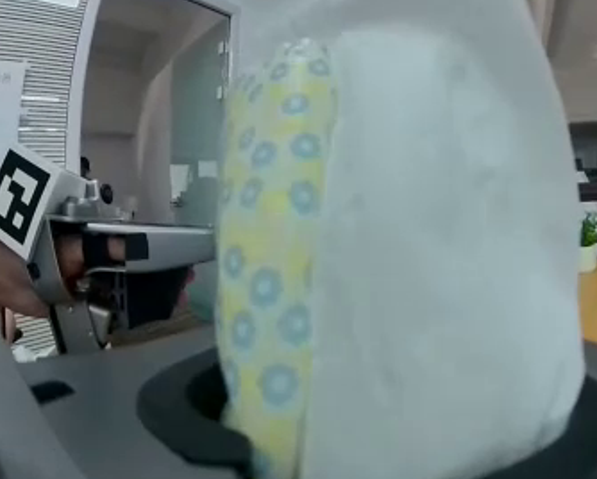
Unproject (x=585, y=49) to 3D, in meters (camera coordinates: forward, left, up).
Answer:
(2.277, -5.020, 3.317)

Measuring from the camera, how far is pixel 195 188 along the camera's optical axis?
6.718ft

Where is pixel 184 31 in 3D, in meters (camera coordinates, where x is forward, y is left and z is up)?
(1.593, 0.903, 1.417)

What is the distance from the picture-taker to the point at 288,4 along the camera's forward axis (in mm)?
1436

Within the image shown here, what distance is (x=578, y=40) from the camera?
2185mm

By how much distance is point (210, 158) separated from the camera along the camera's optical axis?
1.852m

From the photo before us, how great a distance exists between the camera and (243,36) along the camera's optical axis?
161.4 centimetres

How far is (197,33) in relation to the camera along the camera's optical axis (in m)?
1.640

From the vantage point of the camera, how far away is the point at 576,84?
9.112 ft

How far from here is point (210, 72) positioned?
5.629 ft

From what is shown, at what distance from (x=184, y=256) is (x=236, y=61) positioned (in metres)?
1.887

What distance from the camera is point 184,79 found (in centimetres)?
191.9

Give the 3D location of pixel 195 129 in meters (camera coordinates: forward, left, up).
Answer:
(1.926, 0.796, 0.784)
